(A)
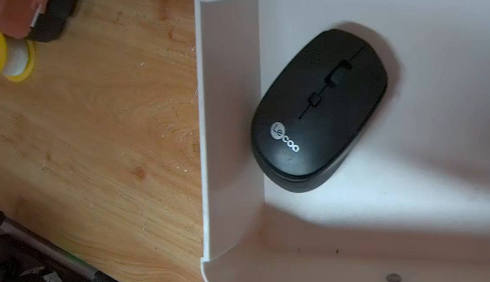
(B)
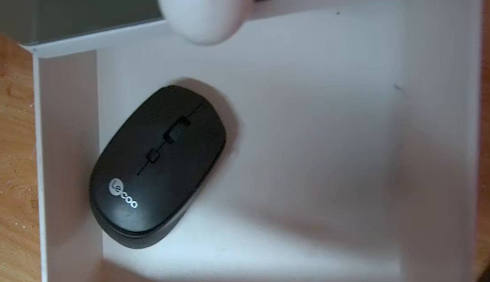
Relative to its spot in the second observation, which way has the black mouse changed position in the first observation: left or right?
right

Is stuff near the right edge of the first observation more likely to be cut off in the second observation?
no

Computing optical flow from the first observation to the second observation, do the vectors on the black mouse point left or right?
left

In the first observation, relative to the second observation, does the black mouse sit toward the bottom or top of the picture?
top

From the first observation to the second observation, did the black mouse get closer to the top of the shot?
no

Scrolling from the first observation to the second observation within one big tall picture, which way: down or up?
up

